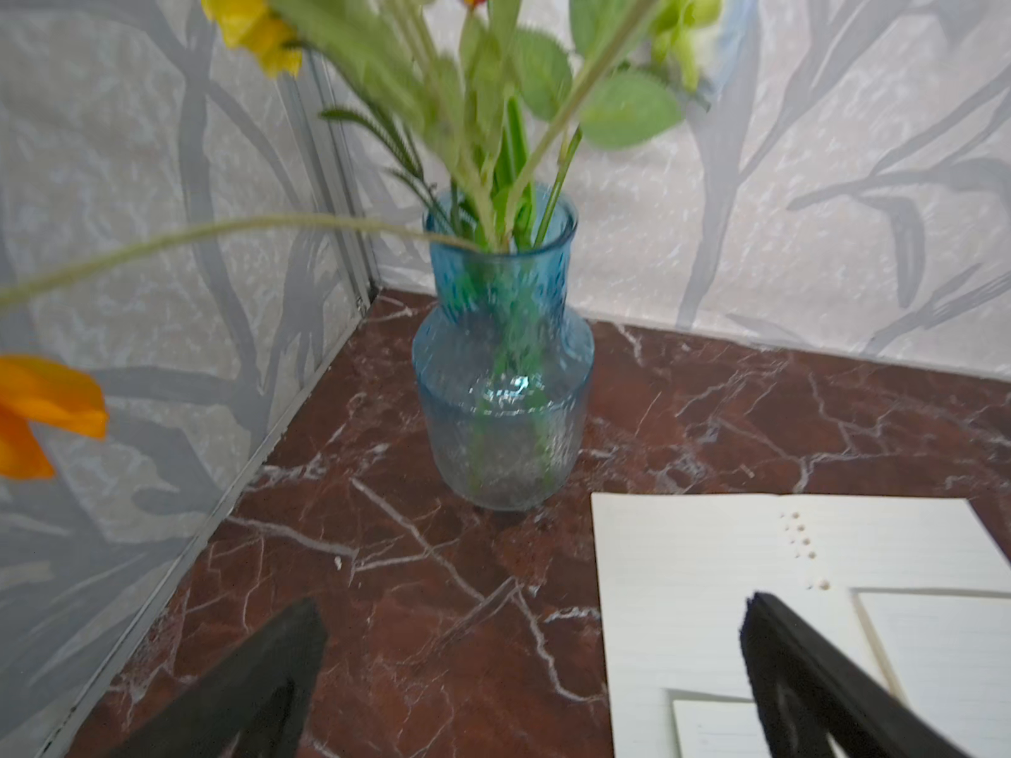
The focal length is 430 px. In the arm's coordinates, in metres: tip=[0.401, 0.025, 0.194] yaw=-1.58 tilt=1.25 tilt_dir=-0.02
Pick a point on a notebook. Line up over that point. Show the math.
Notebook: pixel (688, 554)
Where the gripper would land: (522, 741)
Error right in the image: about 0.118 m
Error up in the image: about 0.099 m
Image right, in the arm's axes = (cos(yaw), sin(yaw)) = (cos(-1.58), sin(-1.58)) = (-0.009, -1.000)
Image up, in the arm's axes = (-sin(yaw), cos(yaw)) = (1.000, -0.009)
Move = error right * image right + error up * image up = 0.118 * (-0.009, -1.000) + 0.099 * (1.000, -0.009) = (0.098, -0.119) m
Goal = tip + move = (0.401, 0.025) + (0.098, -0.119) = (0.499, -0.094) m
Length of the move = sqrt(0.098^2 + (-0.119)^2) = 0.154 m
Lined up to begin with (within 0.02 m)? 0.154 >= 0.02, so no
